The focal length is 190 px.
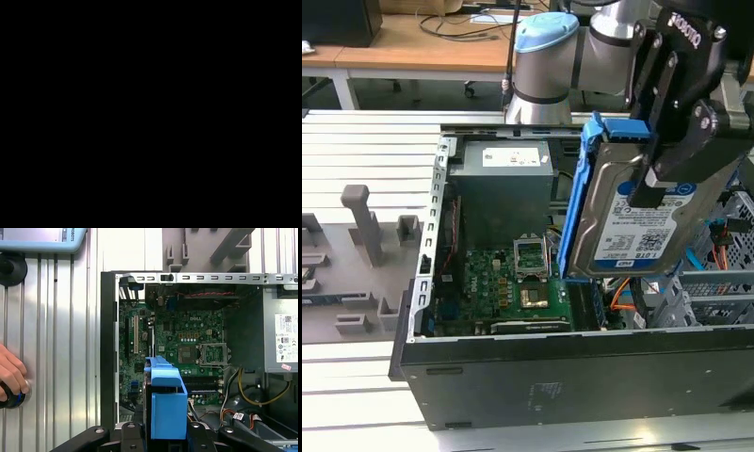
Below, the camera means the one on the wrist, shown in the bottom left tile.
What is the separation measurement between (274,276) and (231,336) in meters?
0.150

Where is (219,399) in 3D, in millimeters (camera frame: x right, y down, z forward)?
(169, 133, 430)

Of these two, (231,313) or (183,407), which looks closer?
(183,407)

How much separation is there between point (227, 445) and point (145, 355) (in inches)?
12.97

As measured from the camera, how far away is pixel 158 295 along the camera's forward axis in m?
0.391

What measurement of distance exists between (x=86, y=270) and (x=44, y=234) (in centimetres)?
11.7

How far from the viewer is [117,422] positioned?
0.907 feet

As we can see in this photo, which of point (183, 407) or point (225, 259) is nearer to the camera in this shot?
point (183, 407)

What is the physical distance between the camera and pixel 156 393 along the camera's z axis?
10.9 cm

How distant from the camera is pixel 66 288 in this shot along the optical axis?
1.484 feet

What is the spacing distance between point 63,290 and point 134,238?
220 mm

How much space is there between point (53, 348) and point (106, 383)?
24.7cm

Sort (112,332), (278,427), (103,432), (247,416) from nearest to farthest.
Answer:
(103,432)
(112,332)
(278,427)
(247,416)

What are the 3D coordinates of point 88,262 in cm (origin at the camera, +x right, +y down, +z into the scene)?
(-14.8, -19.8, 45.6)

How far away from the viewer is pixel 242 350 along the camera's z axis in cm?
35.8

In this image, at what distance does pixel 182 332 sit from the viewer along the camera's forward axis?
1.422 ft

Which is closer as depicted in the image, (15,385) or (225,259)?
(15,385)

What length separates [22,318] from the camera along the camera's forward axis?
44.7cm

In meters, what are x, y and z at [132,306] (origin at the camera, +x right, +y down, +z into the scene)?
(-0.037, -0.084, 0.434)

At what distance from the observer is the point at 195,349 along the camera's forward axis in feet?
1.416

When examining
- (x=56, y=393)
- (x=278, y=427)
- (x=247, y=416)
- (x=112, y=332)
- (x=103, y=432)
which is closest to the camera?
(x=103, y=432)

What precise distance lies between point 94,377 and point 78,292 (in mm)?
210

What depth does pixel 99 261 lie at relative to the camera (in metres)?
0.456
